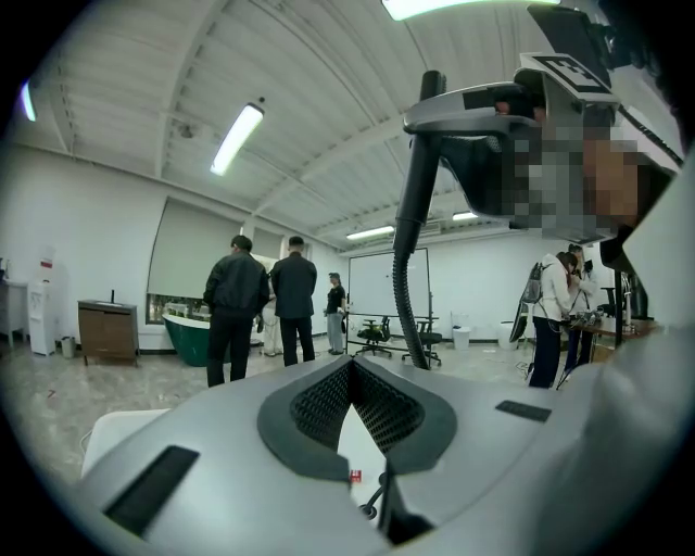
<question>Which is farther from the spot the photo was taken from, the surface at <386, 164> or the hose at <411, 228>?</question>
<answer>surface at <386, 164></answer>
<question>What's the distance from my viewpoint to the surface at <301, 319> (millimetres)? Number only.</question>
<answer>1730</answer>
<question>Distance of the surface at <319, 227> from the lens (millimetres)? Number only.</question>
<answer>4090</answer>
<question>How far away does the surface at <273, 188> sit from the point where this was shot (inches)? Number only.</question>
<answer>97.3</answer>
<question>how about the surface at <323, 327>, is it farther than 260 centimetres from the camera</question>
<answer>yes</answer>
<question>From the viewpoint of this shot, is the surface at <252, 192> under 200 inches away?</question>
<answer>yes</answer>
